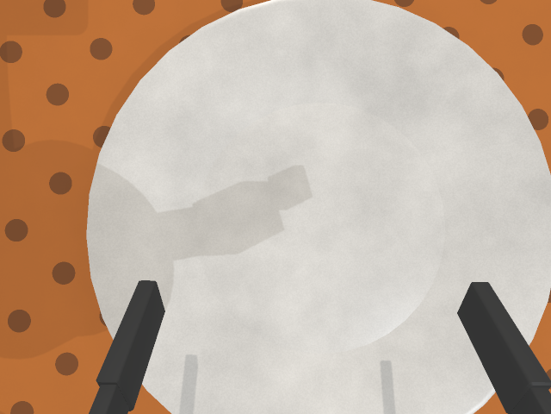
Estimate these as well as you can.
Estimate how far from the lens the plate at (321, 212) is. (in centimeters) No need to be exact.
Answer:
roughly 20 cm
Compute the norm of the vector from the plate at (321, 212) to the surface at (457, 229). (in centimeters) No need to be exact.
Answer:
roughly 8 cm
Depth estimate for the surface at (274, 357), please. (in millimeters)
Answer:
roughly 194 mm
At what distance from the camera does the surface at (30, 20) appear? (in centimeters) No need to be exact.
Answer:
roughly 20 cm
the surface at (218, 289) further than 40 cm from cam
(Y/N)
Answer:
N
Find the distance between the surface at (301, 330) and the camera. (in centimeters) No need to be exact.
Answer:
roughly 20 cm
